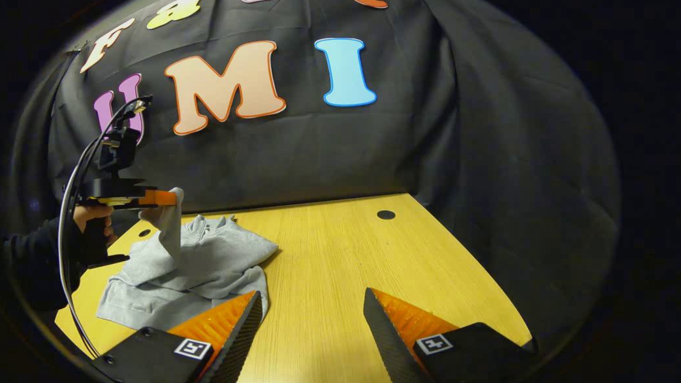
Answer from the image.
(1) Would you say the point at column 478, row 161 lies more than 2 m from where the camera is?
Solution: Nope.
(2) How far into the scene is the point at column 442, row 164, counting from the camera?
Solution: 76.5 cm or so.
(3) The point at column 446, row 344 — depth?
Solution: I'd say 5.9 cm.
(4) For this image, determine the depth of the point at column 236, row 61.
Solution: About 48.1 cm from the camera.
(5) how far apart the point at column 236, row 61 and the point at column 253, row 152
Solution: About 36.4 cm, straight-line.
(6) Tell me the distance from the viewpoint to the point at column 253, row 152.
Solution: That's 61.1 cm.
